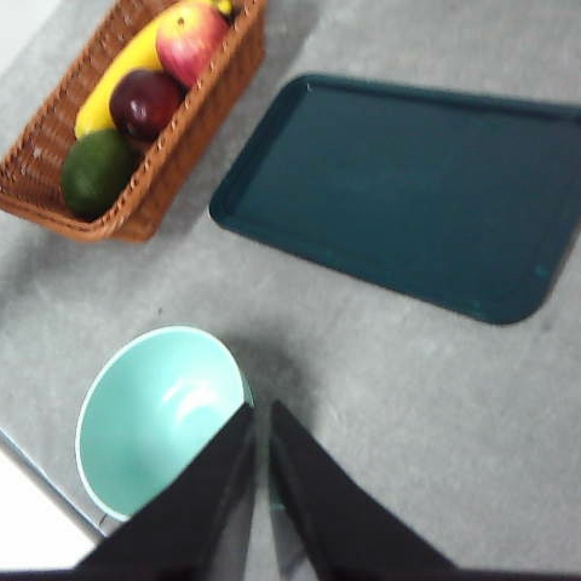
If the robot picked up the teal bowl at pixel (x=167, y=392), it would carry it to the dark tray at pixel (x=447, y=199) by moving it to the right in the frame.
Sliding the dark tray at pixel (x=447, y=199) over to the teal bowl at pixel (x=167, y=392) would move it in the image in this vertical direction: down.
